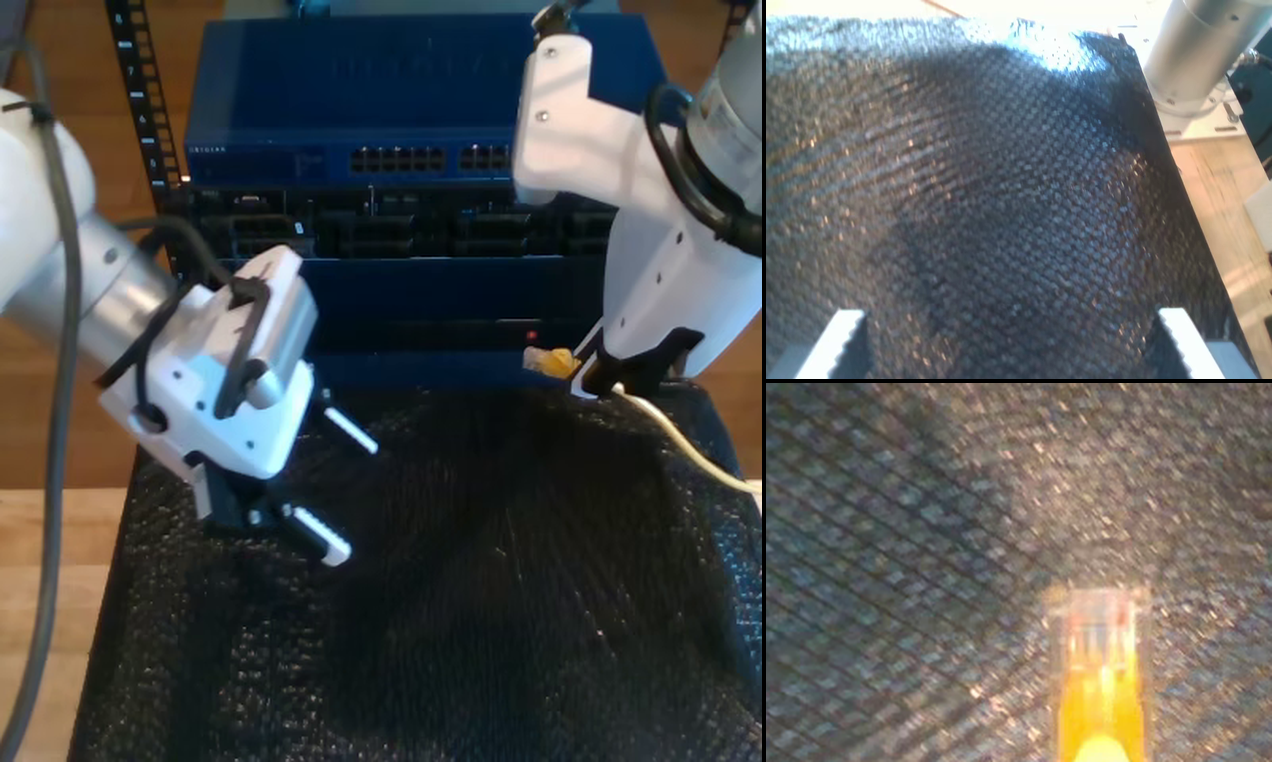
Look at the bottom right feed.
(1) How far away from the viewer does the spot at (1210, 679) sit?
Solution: 43.3 cm from the camera.
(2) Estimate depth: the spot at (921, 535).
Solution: Maybe 42.8 cm.
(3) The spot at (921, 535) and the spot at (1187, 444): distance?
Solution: Around 10.5 cm, point to point.
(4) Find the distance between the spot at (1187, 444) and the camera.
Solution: Close to 43.1 cm.
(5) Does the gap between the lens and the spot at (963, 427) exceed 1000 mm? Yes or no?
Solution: No
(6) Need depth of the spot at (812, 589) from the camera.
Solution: Depth: 42.7 cm.
